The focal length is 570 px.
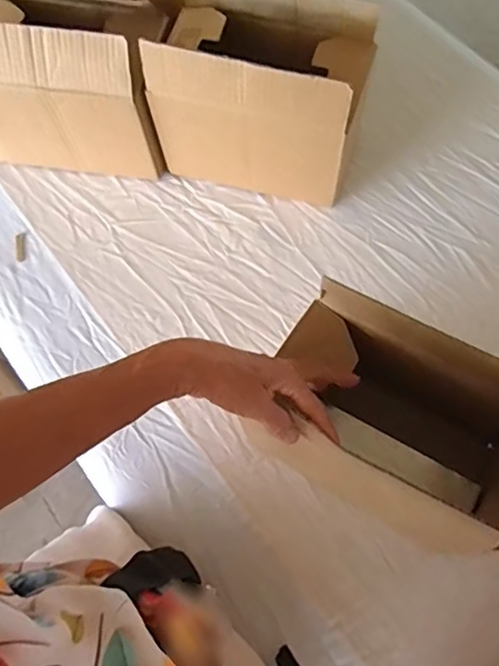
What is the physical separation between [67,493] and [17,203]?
2.320ft

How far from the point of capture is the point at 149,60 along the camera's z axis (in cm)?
57.4

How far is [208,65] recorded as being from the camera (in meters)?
0.567

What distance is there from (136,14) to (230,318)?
38.3 cm

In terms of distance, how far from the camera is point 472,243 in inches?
28.36

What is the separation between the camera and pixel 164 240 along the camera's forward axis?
74.8 centimetres

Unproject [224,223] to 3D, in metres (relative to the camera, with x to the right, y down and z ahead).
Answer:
(-0.033, -0.146, 0.755)

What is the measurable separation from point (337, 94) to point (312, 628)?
53.3 cm

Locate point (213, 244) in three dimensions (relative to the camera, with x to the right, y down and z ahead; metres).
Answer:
(-0.047, -0.115, 0.738)

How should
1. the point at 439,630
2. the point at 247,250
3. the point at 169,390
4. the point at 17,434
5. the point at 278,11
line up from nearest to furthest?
the point at 17,434, the point at 169,390, the point at 439,630, the point at 278,11, the point at 247,250

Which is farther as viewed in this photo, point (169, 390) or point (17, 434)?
point (169, 390)

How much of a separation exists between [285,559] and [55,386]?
0.344 metres

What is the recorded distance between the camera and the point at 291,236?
0.736m

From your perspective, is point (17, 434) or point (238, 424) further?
point (238, 424)

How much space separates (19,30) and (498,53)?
1554 mm

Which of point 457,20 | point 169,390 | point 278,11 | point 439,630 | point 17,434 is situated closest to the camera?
point 17,434

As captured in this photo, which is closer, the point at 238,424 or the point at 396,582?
the point at 396,582

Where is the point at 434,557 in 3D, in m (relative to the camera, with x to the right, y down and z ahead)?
(0.185, 0.223, 0.576)

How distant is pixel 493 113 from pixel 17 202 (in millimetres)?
676

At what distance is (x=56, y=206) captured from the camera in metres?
0.771

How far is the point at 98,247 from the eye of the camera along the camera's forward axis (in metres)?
0.745

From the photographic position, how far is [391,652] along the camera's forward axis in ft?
1.861

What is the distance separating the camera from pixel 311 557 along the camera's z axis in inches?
23.84
